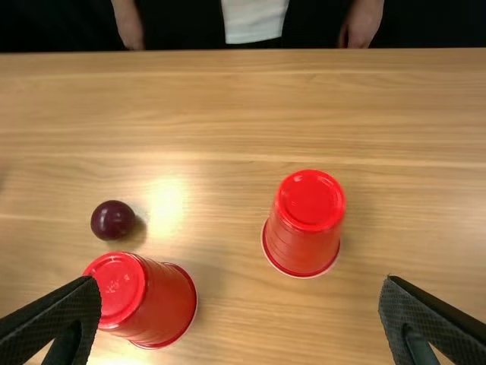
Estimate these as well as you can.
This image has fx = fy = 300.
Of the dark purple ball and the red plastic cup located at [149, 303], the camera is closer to the red plastic cup.
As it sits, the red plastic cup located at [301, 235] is 11.4cm tall.
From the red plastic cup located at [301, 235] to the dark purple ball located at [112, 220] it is 23.2cm.
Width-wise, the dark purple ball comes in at 5.2cm.
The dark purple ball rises 4.5cm from the table.
